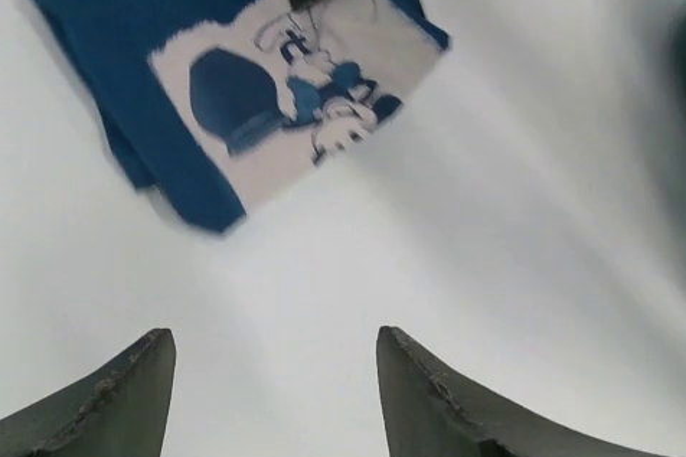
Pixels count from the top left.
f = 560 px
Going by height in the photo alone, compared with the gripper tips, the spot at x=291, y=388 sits lower.
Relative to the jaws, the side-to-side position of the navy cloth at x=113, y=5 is 4 inches to the left.
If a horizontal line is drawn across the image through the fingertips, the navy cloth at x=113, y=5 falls above it.
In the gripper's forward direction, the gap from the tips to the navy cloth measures 12 inches.
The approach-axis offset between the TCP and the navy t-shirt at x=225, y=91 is 10 inches.
